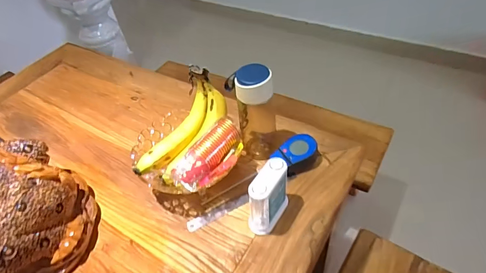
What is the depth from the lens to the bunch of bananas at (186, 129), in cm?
59.9
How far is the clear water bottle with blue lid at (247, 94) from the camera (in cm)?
63.0
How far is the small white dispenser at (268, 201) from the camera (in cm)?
54.4
